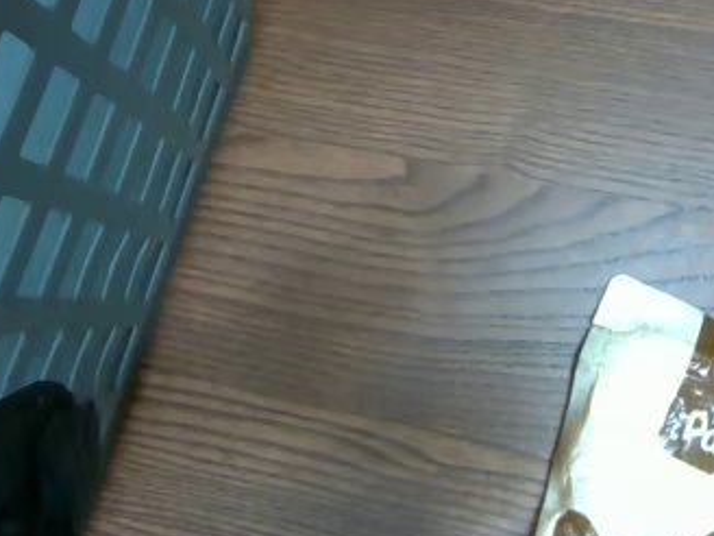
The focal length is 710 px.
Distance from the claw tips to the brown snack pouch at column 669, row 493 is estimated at 26 centimeters.
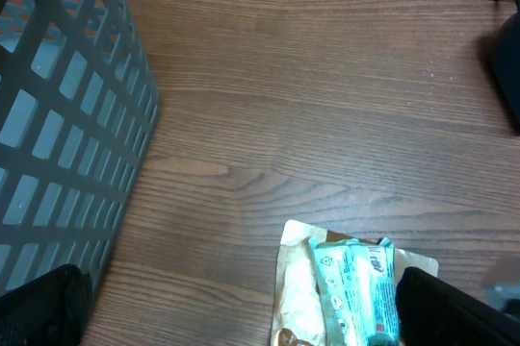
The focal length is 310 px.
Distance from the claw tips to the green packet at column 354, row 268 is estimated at 22 centimeters.
